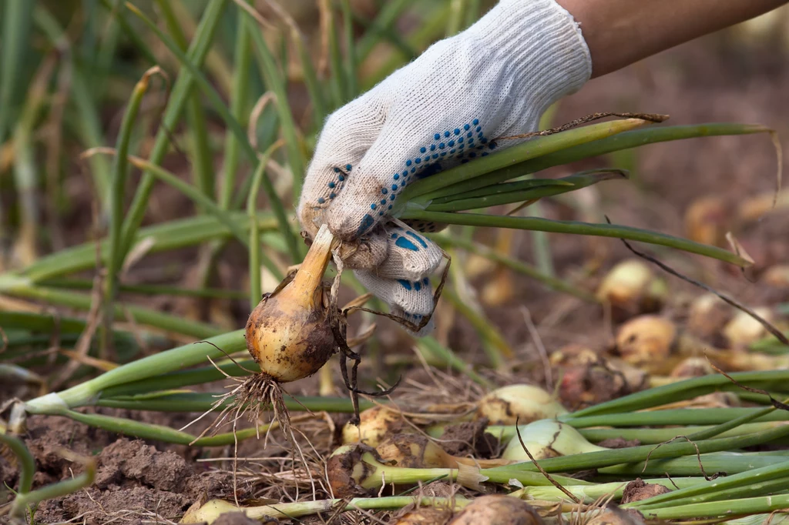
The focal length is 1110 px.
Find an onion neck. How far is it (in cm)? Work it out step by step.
Location: (313, 266)
Opposite edges: (301, 297), (327, 226)
Size in pixels = sqrt((327 - 301)^2 + (297 - 226)^2) = 76 px
Real size: about 4.4 cm
Depth = focal length * real size / size in pixels = 1110 * 4.4 / 76 = 64.3 cm
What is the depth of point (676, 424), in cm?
69.3
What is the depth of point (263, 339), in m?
0.622
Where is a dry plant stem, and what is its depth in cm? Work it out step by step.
Location: (343, 343)
Opposite edges: (334, 252), (357, 424)
Size in pixels = sqrt((357 - 334)^2 + (424 - 252)^2) = 174 px
Real size: about 10.1 cm
Depth = focal length * real size / size in pixels = 1110 * 10.1 / 174 = 64.4 cm
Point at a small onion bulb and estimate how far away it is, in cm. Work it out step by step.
Location: (295, 321)
Opposite edges: (274, 381), (325, 225)
Size in pixels = sqrt((325 - 274)^2 + (381 - 225)^2) = 164 px
Real size: about 9.2 cm
Depth = focal length * real size / size in pixels = 1110 * 9.2 / 164 = 62.3 cm
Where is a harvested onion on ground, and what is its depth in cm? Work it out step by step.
Location: (376, 473)
Opposite edges: (326, 469), (485, 479)
Size in pixels = sqrt((485 - 326)^2 + (479 - 469)^2) = 159 px
Real size: about 9.3 cm
Depth = focal length * real size / size in pixels = 1110 * 9.3 / 159 = 64.9 cm
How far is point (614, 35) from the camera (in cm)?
68.5
